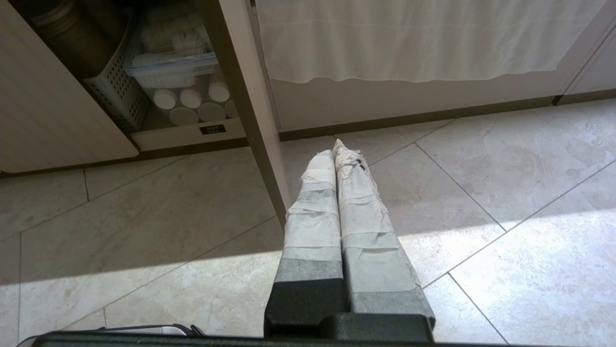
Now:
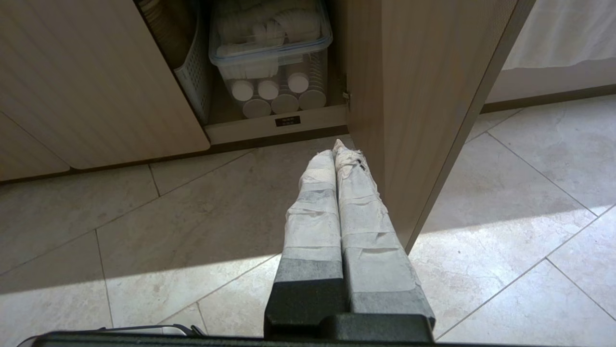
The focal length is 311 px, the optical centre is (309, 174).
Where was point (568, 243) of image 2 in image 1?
[472, 258]
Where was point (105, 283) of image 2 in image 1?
[19, 287]
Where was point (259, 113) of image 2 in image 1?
[187, 121]
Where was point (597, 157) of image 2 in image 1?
[518, 171]
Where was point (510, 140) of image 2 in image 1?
[436, 152]
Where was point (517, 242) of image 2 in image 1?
[423, 255]
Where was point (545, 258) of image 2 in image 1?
[447, 273]
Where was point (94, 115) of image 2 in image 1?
[11, 122]
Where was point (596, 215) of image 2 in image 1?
[505, 230]
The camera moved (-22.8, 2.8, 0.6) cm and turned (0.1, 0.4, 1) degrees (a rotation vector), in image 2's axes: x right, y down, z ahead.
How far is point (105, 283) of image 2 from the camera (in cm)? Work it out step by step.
In image 1: (19, 287)
Lens distortion: small
With the camera's turn undone = (19, 287) rotated by (-0.1, -0.4, -1) degrees = (17, 293)
Shift in x = 17 - 105 = -88 px
Pixels from centre = 17 - 309 = -292 px
Depth = (focal length * move right - pixels from centre * move ahead) / shift = (311 * (-22.8) - (-292) * 0.6) / (-88) = (-7090.8 - (-175.2)) / (-88) = -6915.6 / (-88) = 78.6 cm
